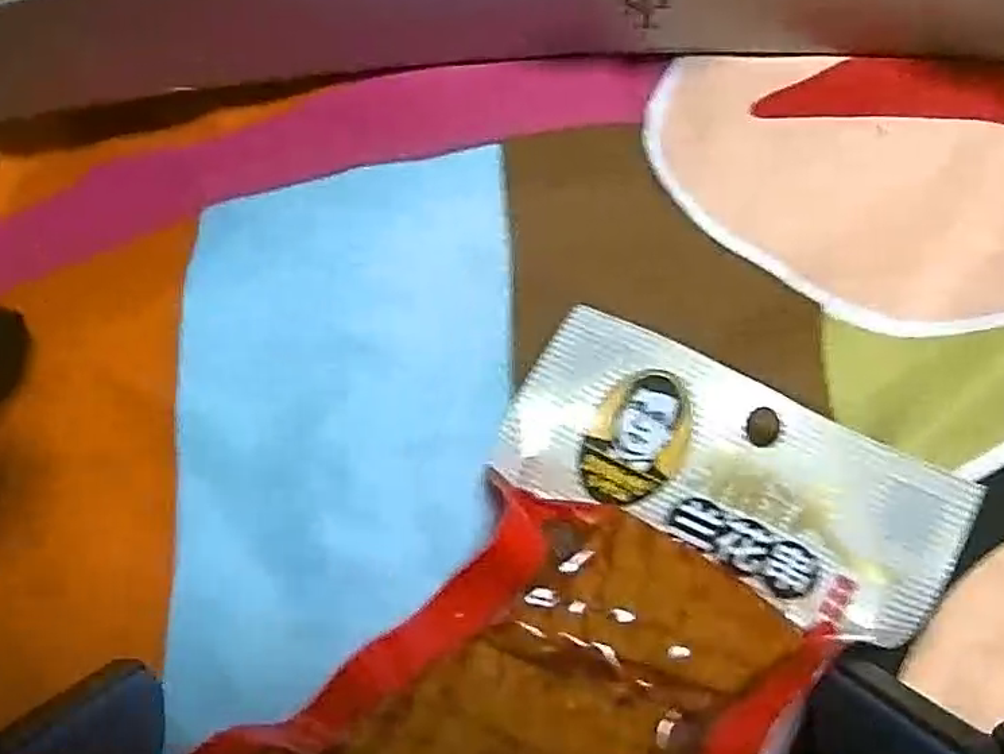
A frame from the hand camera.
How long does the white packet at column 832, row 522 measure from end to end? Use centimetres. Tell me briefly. About 8.3 cm, I think.
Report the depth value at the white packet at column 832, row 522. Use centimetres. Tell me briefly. The camera is 16.5 cm from the white packet at column 832, row 522.
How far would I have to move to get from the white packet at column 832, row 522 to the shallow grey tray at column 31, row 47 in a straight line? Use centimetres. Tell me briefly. About 20.2 cm apart.
